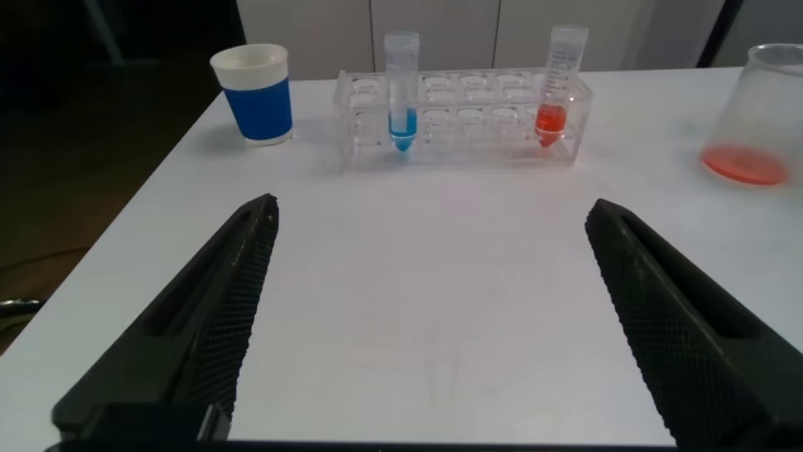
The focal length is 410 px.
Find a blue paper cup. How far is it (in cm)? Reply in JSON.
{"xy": [266, 121], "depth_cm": 43.8}
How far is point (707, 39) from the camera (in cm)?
115.6
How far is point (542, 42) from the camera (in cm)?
119.9
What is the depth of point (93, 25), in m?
2.828
